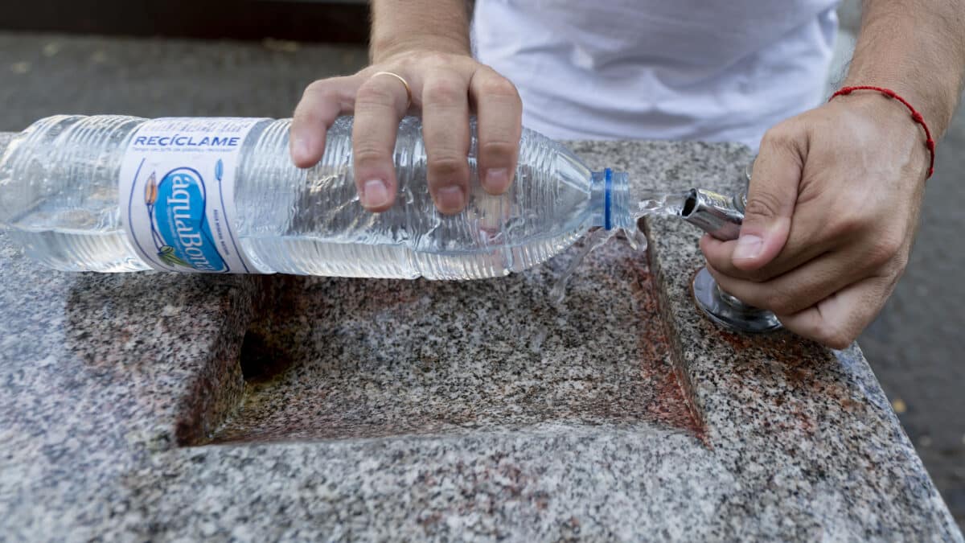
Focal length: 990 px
Judge whether the blue plastic ring on bottle at (x=607, y=198) lies more than 30 centimetres away from the camera. Answer in JSON.
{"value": true}

Compare the depth of the bottle label at (x=184, y=193) and the stone basin at (x=461, y=355); which is closer to the camera? Answer in JSON.
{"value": "bottle label"}

What distance separates the red string bracelet from the camera (cm)? Answer in JSON.
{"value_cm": 53.0}

Is point (x=801, y=253) or point (x=426, y=9) the nearer one? Answer in JSON.
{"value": "point (x=801, y=253)"}

How far apart are the bottle label at (x=184, y=193) and the stone basin at (x=461, y=355) in real space, point to point (cm)? Answer in JSON.
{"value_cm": 17.6}

Length of the straight line joining the red string bracelet at (x=906, y=104) and the blue plastic ring on bottle at (x=607, y=198) (cm)? Answer in JSON.
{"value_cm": 16.9}

Quick one: depth of the metal tap (cm)? Answer in JSON.
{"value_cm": 56.1}

I need the actual distance from point (x=801, y=253) to the metal tap at (x=704, y=285), not the on-screen one. [cm] Answer in JSON.
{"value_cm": 7.9}

